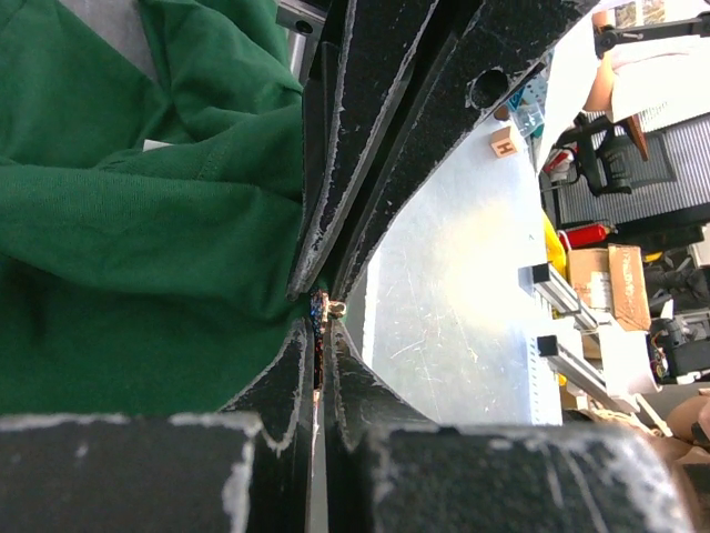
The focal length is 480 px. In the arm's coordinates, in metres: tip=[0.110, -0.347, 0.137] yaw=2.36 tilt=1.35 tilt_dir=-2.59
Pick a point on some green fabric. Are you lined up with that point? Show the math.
Green fabric: pixel (69, 260)
Going straight down, the gripper lands at: (145, 369)
Gap right in the picture ≈ -0.050 m
Gap up in the picture ≈ 0.032 m
Picture right, in the arm's axes = (cos(yaw), sin(yaw)) = (cos(2.36), sin(2.36)) = (-0.710, 0.704)
Picture up, in the arm's axes = (-sin(yaw), cos(yaw)) = (-0.704, -0.710)
Move = gap right × picture right + gap up × picture up = -0.050 × (-0.710, 0.704) + 0.032 × (-0.704, -0.710) = (0.013, -0.058) m
Target = tip + move = (0.110, -0.347) + (0.013, -0.058) = (0.123, -0.405) m
Length of the move = √(0.013² + (-0.058)²) = 0.059 m
Lined up (within 0.02 m)? 0.059 ≥ 0.02, so no
